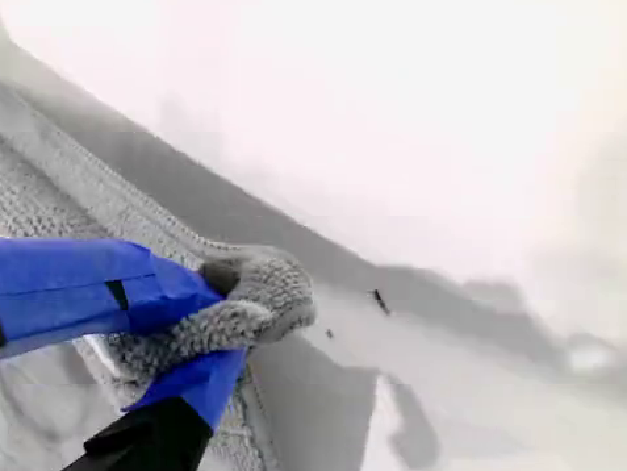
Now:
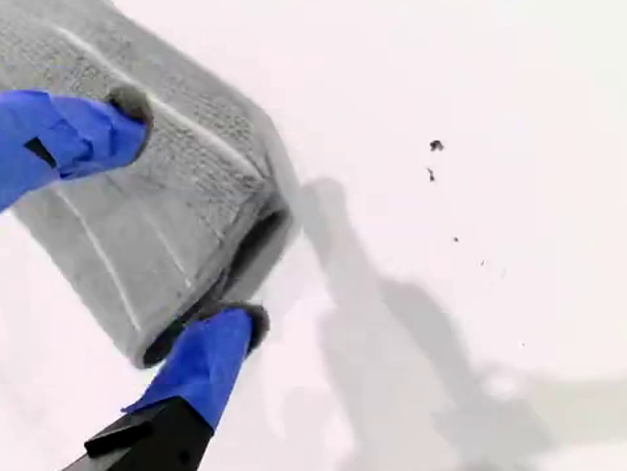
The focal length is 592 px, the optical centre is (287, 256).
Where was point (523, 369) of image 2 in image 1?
out of view
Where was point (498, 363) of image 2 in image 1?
out of view
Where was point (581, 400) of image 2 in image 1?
out of view
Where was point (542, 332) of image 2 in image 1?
out of view
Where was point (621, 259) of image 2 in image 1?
out of view
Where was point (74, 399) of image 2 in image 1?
out of view
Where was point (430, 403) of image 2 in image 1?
out of view
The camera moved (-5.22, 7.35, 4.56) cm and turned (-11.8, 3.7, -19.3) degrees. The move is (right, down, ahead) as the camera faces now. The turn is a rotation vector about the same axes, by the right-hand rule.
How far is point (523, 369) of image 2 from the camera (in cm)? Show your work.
Same point in image 1: out of view, so can't triangulate
Depth ≈ 16.0 cm
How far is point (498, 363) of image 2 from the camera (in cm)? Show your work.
Same point in image 1: out of view, so can't triangulate
Depth ≈ 16.4 cm
